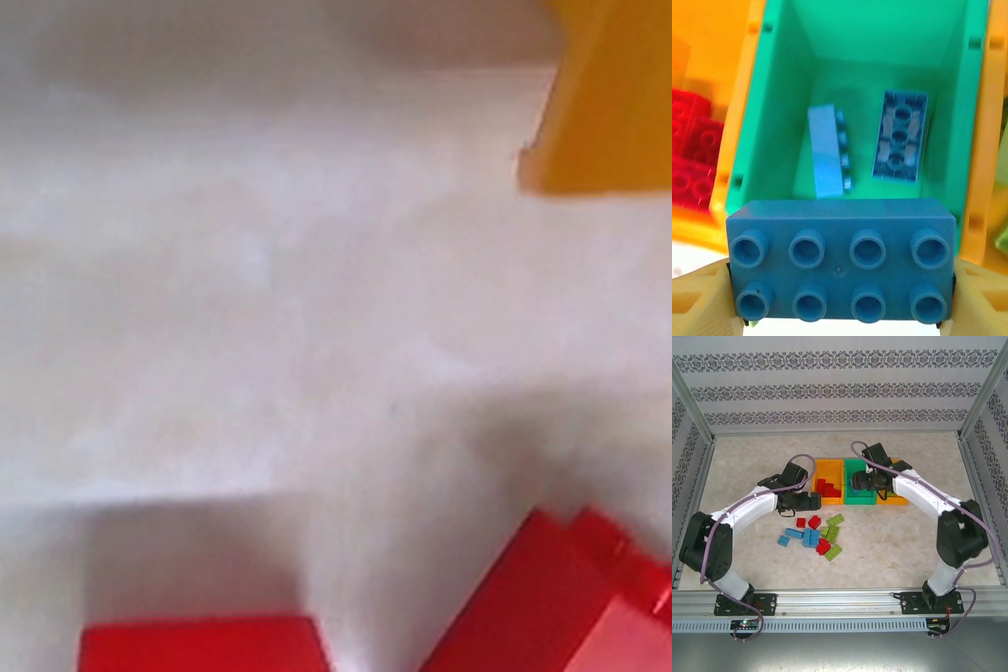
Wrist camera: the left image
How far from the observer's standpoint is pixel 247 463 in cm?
17.2

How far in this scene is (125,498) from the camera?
17.0cm

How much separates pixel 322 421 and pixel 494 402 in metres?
0.025

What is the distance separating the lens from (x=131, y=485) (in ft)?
0.558

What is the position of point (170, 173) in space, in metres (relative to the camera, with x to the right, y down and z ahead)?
(-0.022, -0.022, 0.163)

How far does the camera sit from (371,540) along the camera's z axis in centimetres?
17.7

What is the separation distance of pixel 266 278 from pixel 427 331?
0.024m

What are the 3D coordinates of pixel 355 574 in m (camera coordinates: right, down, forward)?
(0.003, 0.034, 0.177)

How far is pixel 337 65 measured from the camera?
163 millimetres

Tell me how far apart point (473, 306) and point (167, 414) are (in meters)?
0.045

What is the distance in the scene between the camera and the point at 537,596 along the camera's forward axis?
164 mm

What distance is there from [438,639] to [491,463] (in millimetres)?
27

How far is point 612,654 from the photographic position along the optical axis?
15.0 centimetres

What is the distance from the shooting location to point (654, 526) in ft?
0.600

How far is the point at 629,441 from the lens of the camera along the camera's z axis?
18.0cm

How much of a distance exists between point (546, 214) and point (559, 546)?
0.151ft

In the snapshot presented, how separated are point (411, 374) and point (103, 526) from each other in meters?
0.047

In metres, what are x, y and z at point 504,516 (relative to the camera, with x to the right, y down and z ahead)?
(0.025, 0.026, 0.179)
